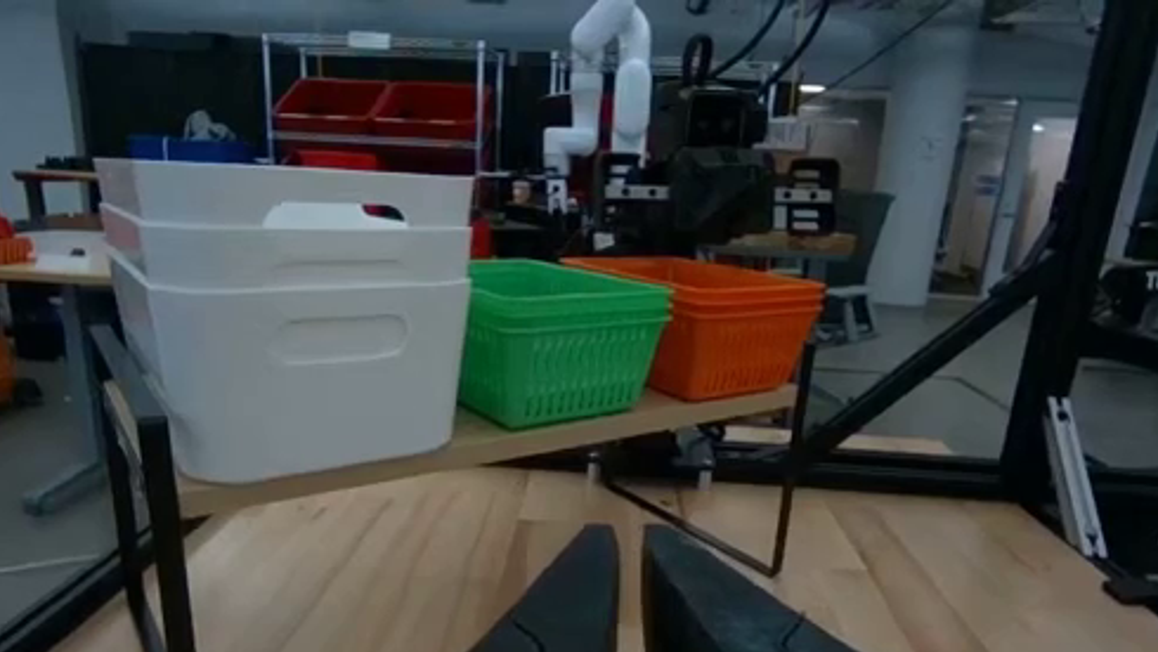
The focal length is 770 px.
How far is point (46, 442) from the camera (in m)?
2.968
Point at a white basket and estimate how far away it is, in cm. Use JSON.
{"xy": [306, 374], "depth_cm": 33.0}
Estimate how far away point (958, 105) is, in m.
4.696
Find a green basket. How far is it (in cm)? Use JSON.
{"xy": [561, 331], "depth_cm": 39.7}
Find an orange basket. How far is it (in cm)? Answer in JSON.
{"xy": [745, 310], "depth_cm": 46.2}
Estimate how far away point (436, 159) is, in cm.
360.4
